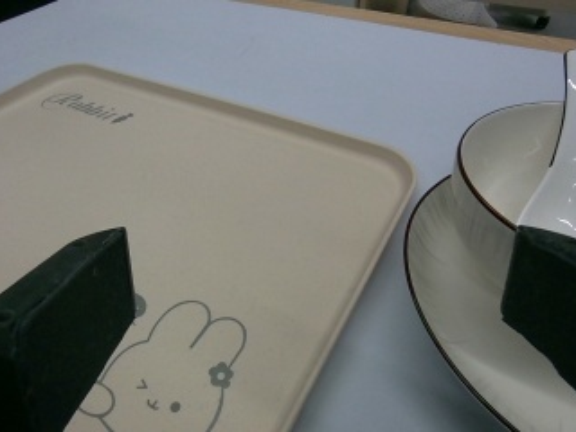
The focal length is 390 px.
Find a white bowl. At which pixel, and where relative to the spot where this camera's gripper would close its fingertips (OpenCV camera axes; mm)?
(513, 170), offset (112, -31, 94)

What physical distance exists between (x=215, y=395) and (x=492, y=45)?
0.42 metres

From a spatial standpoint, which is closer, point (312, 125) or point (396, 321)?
point (396, 321)

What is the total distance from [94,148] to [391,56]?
0.968 ft

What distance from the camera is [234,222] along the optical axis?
246mm

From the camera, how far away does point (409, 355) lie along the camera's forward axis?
7.26 inches

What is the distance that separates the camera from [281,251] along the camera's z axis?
229 millimetres

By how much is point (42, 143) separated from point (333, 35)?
0.32m

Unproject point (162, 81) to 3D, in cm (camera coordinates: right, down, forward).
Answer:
(-11.5, -12.4, 35.8)

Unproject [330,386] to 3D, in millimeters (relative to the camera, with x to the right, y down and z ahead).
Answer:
(19, 77, 177)

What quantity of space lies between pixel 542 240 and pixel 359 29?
0.43 meters

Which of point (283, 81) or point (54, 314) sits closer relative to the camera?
point (54, 314)

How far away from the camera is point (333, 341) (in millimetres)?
179

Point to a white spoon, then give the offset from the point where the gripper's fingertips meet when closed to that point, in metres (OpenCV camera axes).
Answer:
[575, 153], offset (0.135, -0.037, 0.081)

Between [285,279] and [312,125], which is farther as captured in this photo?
[312,125]

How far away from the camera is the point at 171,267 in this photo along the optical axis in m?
0.22

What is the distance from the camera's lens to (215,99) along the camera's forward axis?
13.10 inches

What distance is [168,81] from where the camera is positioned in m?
0.38

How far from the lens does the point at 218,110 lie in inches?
13.10
